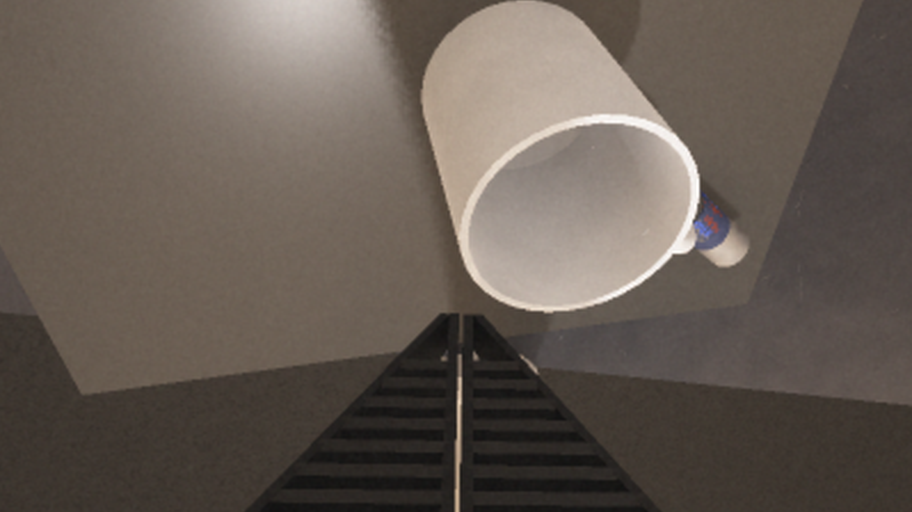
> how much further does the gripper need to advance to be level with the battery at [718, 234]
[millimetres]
Estimated 198 mm.
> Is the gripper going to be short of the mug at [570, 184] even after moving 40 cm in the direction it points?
no
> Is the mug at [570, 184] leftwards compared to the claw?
no
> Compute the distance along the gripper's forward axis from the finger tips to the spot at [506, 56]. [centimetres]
I'd say 16 cm.
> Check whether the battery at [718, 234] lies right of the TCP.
yes
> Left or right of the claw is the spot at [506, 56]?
Going by the photo, right.
